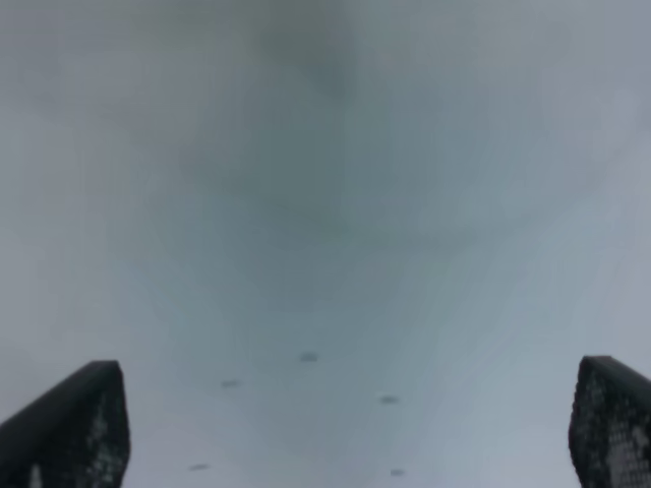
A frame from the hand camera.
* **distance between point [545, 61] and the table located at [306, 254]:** 106 mm
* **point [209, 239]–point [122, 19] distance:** 79 mm
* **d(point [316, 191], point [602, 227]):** 104 mm
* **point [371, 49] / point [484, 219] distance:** 72 mm
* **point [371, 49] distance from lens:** 210 mm
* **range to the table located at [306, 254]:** 223 mm
